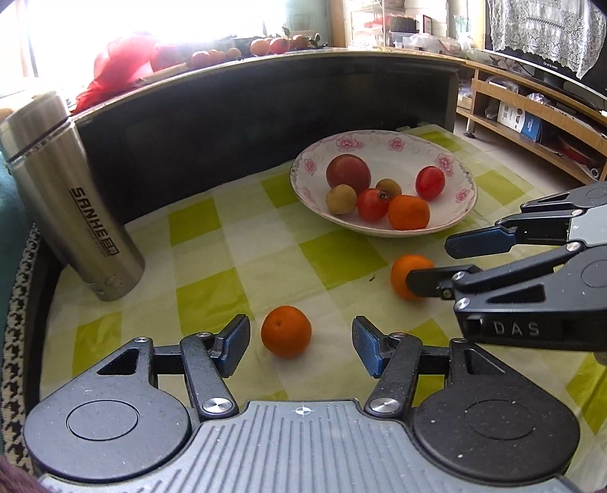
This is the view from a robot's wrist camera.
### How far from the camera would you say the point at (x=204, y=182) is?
30.9 cm.

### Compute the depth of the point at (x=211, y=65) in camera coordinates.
32.3 cm.

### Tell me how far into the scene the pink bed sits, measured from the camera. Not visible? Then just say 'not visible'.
not visible

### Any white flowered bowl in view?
Yep.

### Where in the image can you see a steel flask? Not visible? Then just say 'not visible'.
(x=65, y=197)

